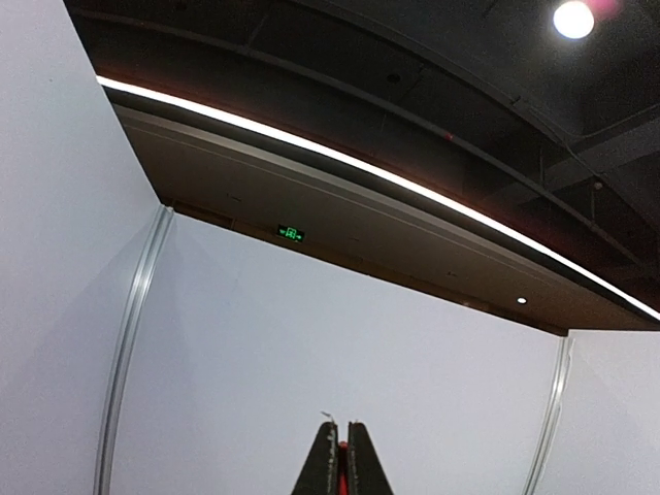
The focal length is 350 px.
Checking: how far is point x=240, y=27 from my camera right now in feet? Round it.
6 feet

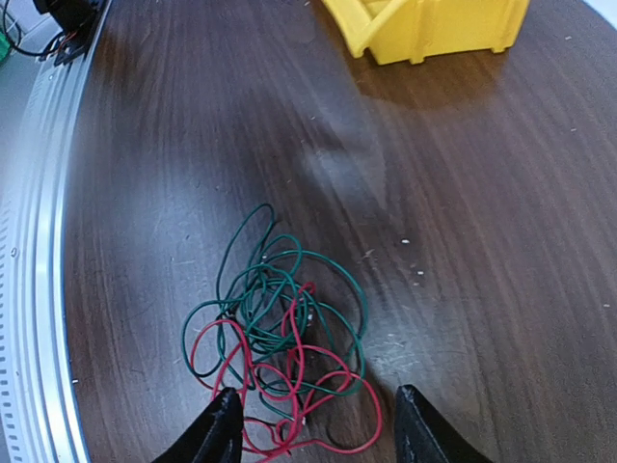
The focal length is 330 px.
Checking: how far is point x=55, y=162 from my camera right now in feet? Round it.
1 foot

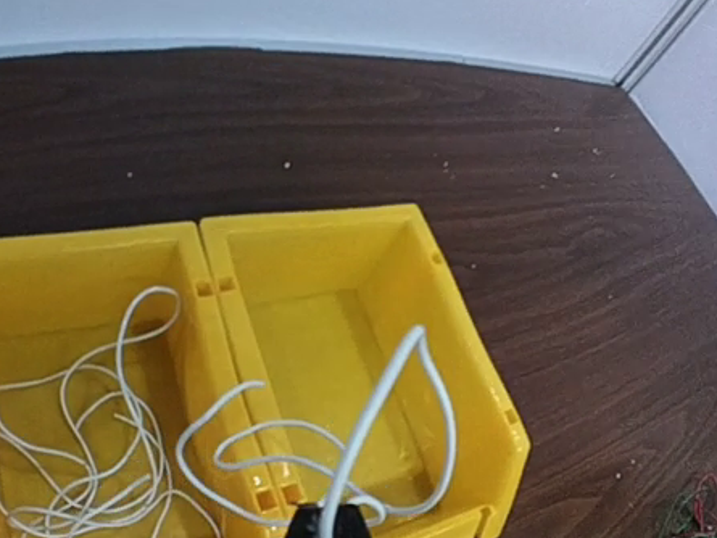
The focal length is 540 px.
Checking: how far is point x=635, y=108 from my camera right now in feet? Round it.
2 feet

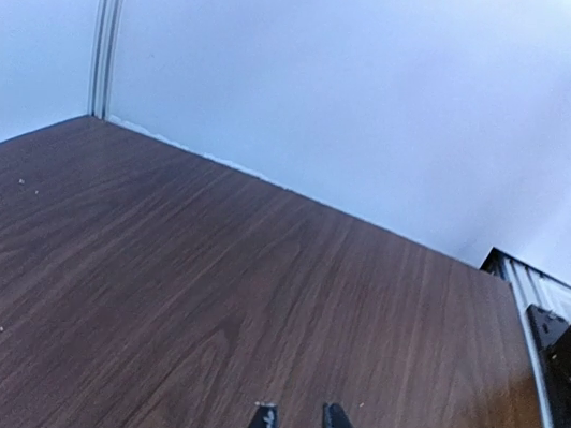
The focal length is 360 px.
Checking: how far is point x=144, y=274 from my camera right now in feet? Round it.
1 foot

